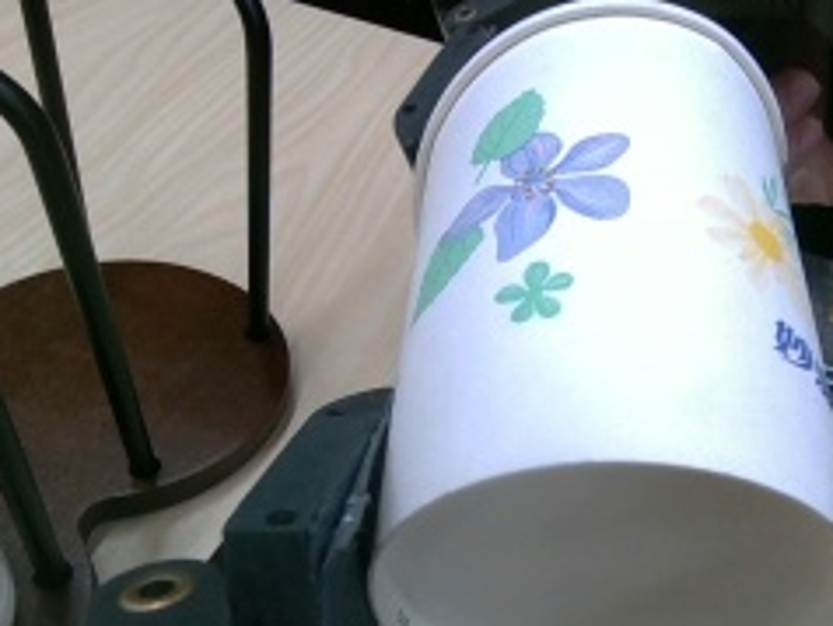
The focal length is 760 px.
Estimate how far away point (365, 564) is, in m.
0.07
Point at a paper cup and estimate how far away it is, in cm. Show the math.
Location: (621, 568)
Endpoints: (396, 397), (809, 322)
Size in pixels = √((809 - 396)² + (397 - 322)²) = 420 px
True size ≈ 4.3 cm
Distance from the camera = focal length × true size / size in pixels = 760 × 4.3 / 420 = 7.8 cm
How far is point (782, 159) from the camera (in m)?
0.12
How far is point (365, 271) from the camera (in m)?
0.32
